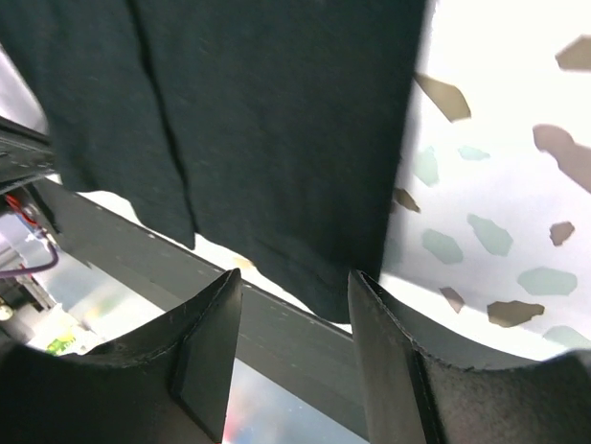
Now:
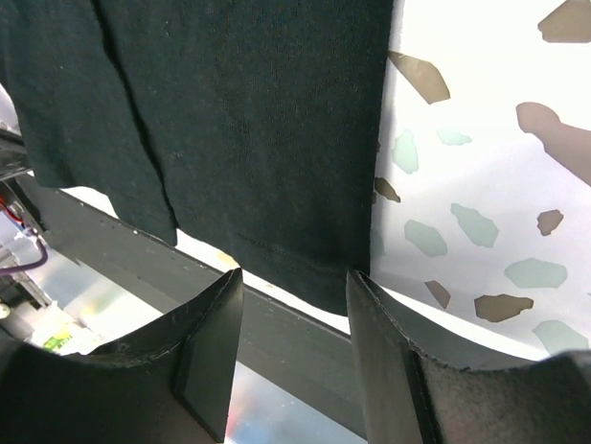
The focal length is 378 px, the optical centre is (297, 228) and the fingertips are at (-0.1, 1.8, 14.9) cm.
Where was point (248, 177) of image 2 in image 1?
[271, 186]
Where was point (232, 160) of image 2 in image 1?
[257, 169]
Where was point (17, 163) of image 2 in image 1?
[47, 165]
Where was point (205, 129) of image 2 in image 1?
[233, 140]
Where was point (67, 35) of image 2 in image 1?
[103, 49]
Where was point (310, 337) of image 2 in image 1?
[322, 341]
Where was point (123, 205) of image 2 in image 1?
[144, 210]
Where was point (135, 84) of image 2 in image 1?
[167, 96]
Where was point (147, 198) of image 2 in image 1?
[169, 204]
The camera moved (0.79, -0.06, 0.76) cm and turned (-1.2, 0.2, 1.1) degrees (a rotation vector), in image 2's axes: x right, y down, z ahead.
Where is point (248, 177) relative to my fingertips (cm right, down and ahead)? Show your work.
Match in image 1: (271, 186)
Lens distortion: small
Without the rotation = (271, 186) rotated by (1.2, -0.2, -1.1) degrees = (269, 178)
Disparity in x = 269 − 248 = 21 px
Pixels from centre = 269 − 297 = -28 px
Depth = (focal length × move right − pixels from centre × move ahead) / disparity = (378 × 0.79 − (-28) × 0.76) / 21 = (298.62 − (-21.28)) / 21 = 319.9 / 21 = 15.2 cm
Right of the camera = (x − centre x) × depth / focal length = (248 − 297) × 15.2 / 378 = -2.0 cm
Down from the camera = (y − centre y) × depth / focal length = (177 − 228) × 15.2 / 378 = -2.1 cm
From the fingertips = (right, down, depth) − fingertips = (-2.0, -2.1, 15.2) − (-0.1, 1.8, 14.9) = (-1.9, -3.9, 0.3) cm
Between the fingers? no
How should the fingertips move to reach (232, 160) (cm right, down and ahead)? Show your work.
Match in image 1: (257, 169)
Lens distortion: small
Without the rotation = (257, 169) rotated by (1.2, -0.2, -1.1) degrees = (254, 162)
Disparity in x = 254 − 232 = 22 px
Pixels from centre = 254 − 297 = -43 px
Depth = (focal length × move right − pixels from centre × move ahead) / disparity = (378 × 0.79 − (-43) × 0.76) / 22 = (298.62 − (-32.68)) / 22 = 331.3 / 22 = 15.1 cm
Right of the camera = (x − centre x) × depth / focal length = (232 − 297) × 15.1 / 378 = -2.6 cm
Down from the camera = (y − centre y) × depth / focal length = (160 − 228) × 15.1 / 378 = -2.7 cm
From the fingertips = (right, down, depth) − fingertips = (-2.6, -2.7, 15.1) − (-0.1, 1.8, 14.9) = (-2.5, -4.5, 0.2) cm
Between the fingers? no
